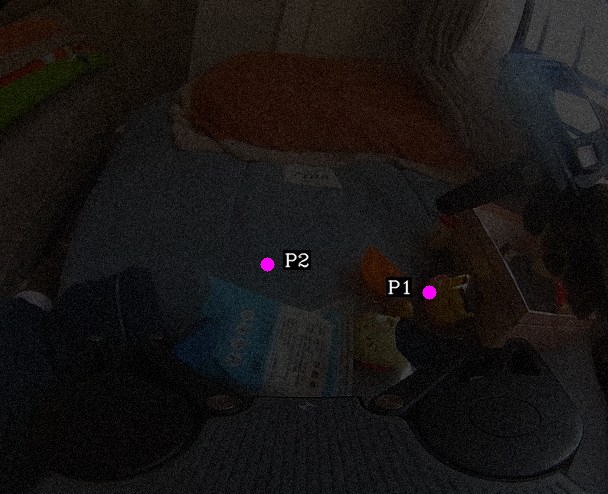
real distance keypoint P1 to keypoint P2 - 0.156 meters
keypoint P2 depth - 0.262 meters
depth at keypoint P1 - 0.252 meters
